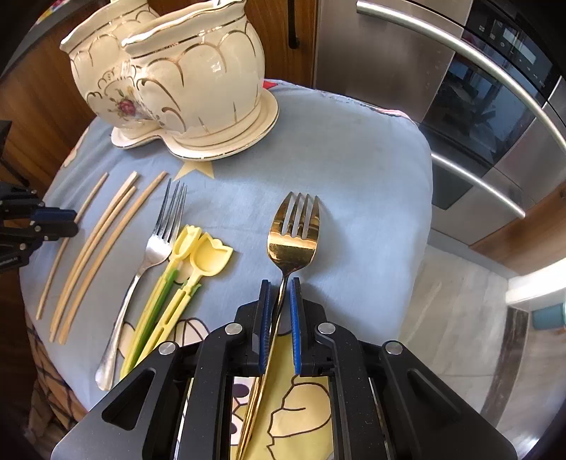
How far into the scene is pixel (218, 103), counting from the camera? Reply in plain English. The camera is separated from pixel (218, 103) by 10.8 cm.
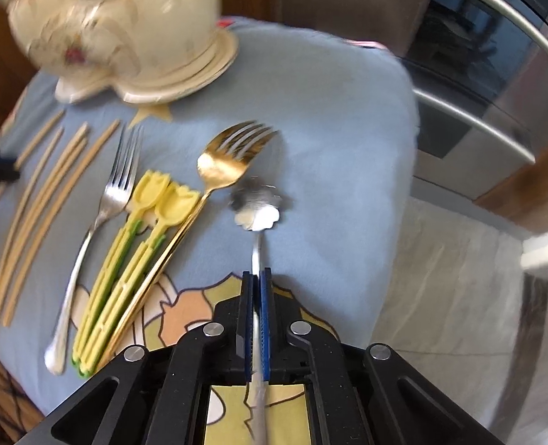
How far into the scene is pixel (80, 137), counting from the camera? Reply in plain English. The camera is separated from pixel (80, 137) by 15.3 cm.
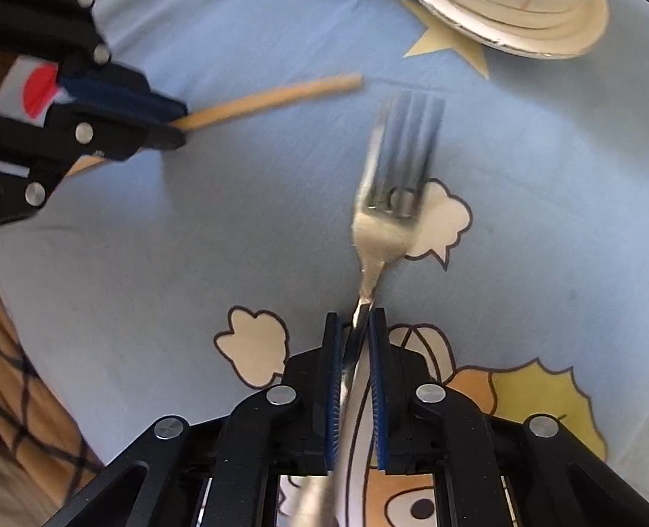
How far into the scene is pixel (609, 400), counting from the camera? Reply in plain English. The camera is separated from pixel (609, 400) by 11.0 cm.
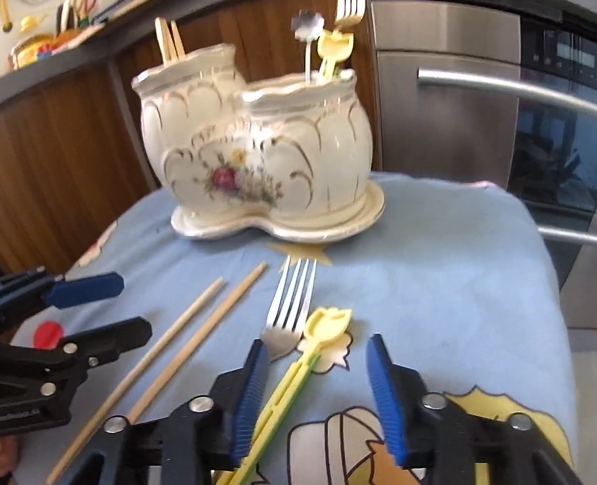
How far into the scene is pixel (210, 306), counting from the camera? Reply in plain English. The camera is separated from pixel (210, 306) by 19.0 cm.
